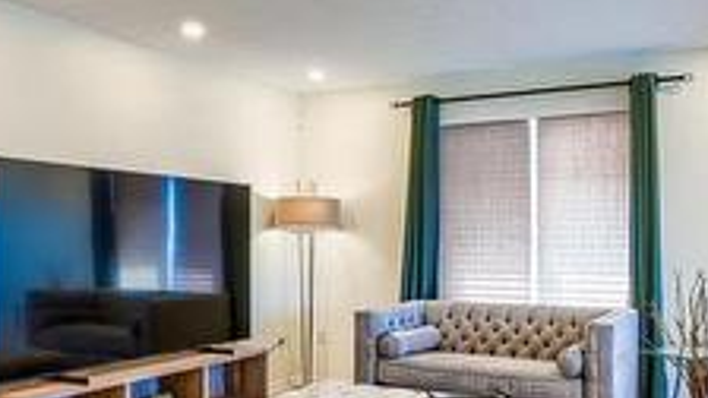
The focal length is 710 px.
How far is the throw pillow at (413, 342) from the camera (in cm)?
454.3
